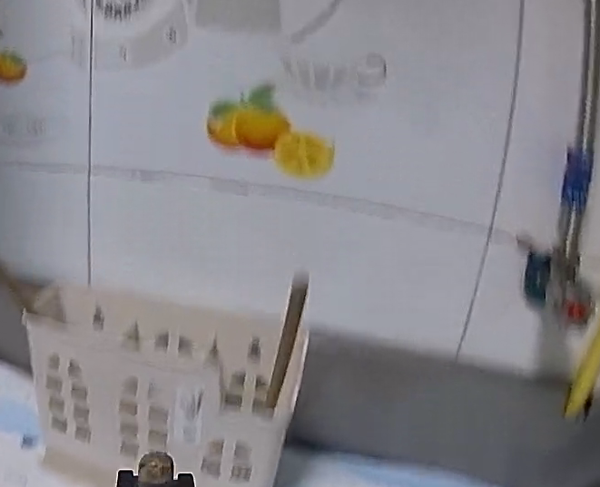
Operator: Let me know whether the holder near (x=159, y=386) is farther from the camera than 50 centimetres. Write 1 for yes and 0 for no.
Robot: 0
Operator: Farther one, point (x=377, y=91) or point (x=180, y=291)?
Robot: Point (x=180, y=291)
Operator: How far back from the lens is point (x=231, y=212), in centimetres? Roughly is fine.
Robot: 45 centimetres
Operator: In this photo, does point (x=185, y=82) lie less than 20 centimetres from the point the shot was taken from? Write 1 for yes and 0 for no.
Robot: 0
